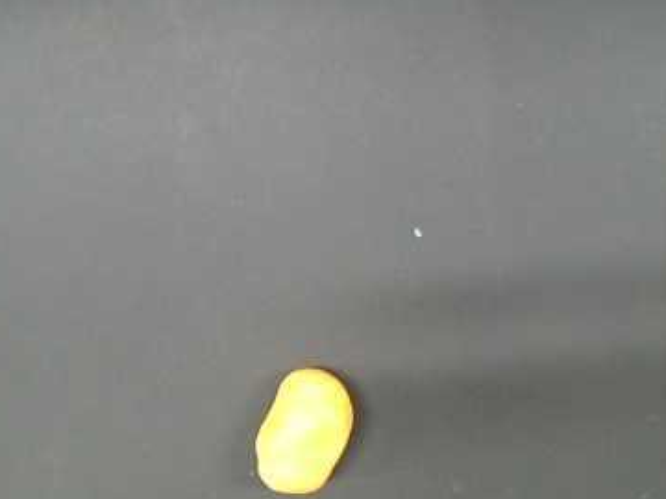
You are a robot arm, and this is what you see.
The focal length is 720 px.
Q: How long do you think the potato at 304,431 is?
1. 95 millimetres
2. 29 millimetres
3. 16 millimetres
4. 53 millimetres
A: 1
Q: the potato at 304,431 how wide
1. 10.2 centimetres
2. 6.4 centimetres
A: 2
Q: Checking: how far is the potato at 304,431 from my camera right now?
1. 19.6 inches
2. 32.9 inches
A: 1
